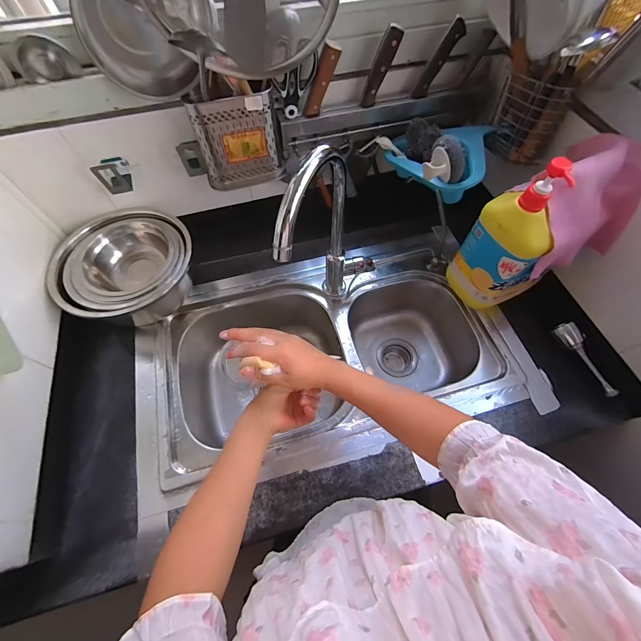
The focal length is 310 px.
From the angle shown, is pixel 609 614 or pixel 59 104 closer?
pixel 609 614

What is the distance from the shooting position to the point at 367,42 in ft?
1.943

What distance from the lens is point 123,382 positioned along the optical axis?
62.6 centimetres

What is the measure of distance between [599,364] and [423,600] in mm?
633

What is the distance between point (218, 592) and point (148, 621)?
64 mm

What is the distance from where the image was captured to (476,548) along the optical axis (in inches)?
8.40

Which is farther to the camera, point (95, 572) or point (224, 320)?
point (224, 320)

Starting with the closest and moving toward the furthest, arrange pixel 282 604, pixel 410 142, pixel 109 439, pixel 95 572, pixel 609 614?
pixel 609 614 → pixel 282 604 → pixel 95 572 → pixel 109 439 → pixel 410 142

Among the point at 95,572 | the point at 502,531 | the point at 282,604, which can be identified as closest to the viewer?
the point at 502,531

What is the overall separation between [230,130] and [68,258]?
40.1cm

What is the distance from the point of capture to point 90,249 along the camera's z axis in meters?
0.622

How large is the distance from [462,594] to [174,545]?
0.270 meters

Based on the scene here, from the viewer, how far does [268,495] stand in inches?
20.85

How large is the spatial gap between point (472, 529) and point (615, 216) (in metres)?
0.587

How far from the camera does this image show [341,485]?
1.765ft

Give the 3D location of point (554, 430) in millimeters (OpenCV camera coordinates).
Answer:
(442, 208, 580)

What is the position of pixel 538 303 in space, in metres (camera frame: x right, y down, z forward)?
(0.476, -0.038, 0.669)

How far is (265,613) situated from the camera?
0.249 metres

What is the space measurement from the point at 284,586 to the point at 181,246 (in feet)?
1.989

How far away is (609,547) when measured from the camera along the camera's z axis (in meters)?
0.210

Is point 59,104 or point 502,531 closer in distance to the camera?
point 502,531

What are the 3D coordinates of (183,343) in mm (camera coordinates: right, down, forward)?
(-308, 52, 690)

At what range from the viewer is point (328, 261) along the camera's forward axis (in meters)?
0.642
